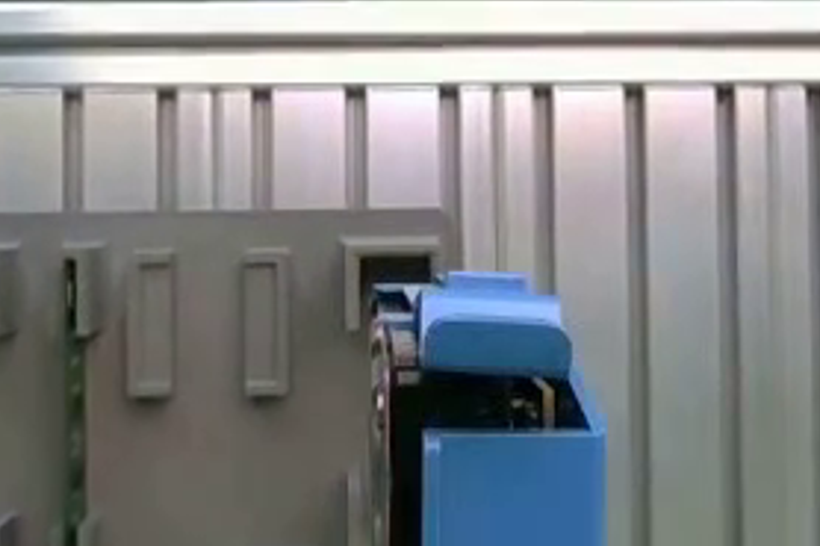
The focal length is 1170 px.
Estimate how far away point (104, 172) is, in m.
0.490
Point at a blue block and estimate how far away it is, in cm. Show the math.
Position in the image: (485, 323)
Edges: (417, 324), (561, 324)
Size in pixels = 561 - 417 = 144 px
True size ≈ 1.6 cm
Depth = focal length × true size / size in pixels = 1170 × 1.6 / 144 = 13.0 cm
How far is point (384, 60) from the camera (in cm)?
49.7
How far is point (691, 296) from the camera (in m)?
0.500
